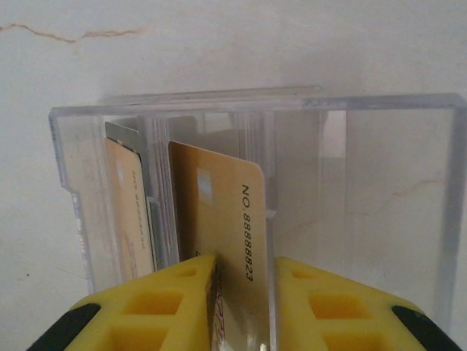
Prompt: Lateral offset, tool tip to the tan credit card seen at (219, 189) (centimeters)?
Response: 0.7 to the left

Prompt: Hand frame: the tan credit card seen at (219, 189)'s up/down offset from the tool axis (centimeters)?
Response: 2.6 up

